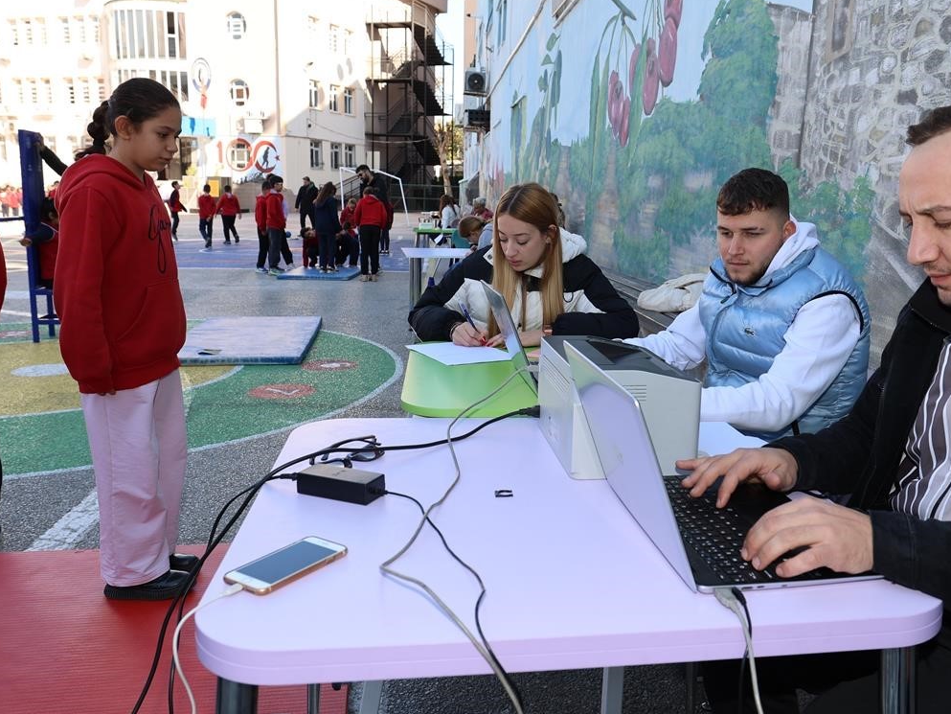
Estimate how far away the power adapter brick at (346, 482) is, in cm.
157.8
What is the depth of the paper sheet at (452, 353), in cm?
273.2
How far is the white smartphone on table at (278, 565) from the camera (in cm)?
122.3
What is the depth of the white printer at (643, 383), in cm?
161.2
